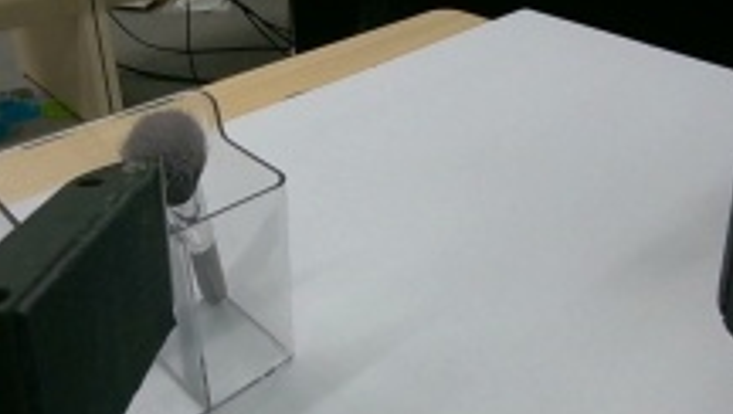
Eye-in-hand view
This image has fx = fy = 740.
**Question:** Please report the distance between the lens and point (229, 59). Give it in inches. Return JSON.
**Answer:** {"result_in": 86.6}

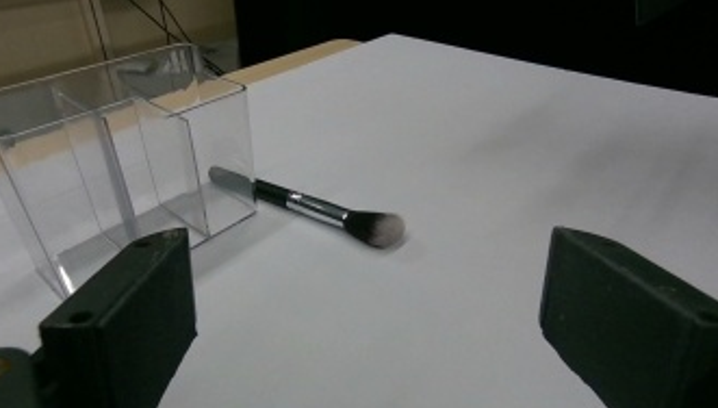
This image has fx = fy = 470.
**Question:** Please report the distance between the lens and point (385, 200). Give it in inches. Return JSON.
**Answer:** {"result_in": 13.3}

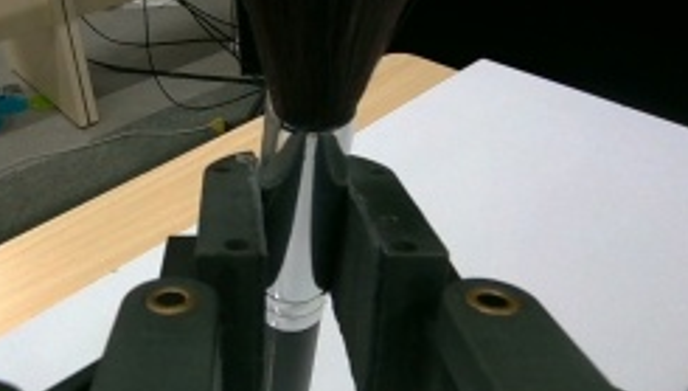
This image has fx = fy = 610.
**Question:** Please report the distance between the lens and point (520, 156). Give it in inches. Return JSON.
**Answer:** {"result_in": 18.1}

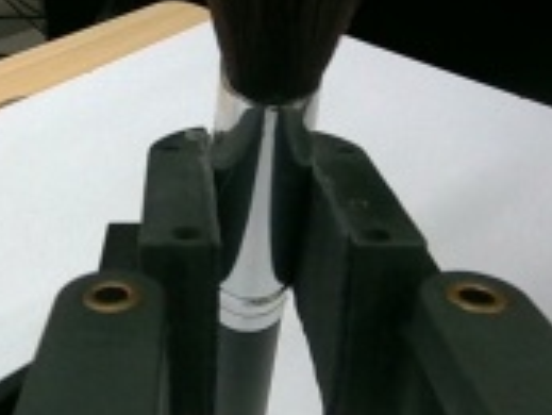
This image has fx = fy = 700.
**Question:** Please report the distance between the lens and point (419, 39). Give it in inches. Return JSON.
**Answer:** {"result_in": 42.7}

